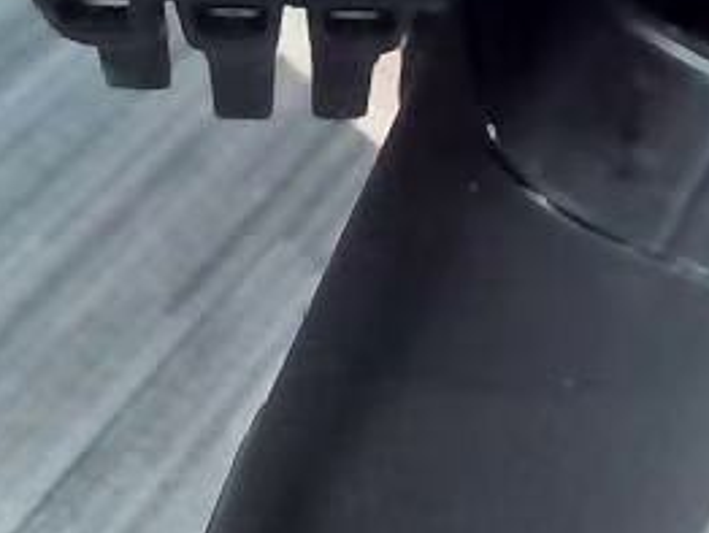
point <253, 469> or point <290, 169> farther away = point <290, 169>
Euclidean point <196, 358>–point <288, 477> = 578mm
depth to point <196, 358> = 625mm
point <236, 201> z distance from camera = 661mm
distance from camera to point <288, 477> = 62mm
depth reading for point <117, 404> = 599mm
